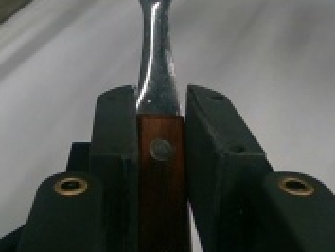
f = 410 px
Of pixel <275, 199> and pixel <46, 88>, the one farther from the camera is pixel <46, 88>.
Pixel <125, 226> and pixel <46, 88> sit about 0.145 m from each other.
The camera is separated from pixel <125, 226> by 0.080 m.
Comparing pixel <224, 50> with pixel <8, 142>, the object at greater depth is pixel <224, 50>.
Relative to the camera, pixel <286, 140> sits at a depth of 0.222 m.
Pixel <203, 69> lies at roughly 0.241 m from the camera.
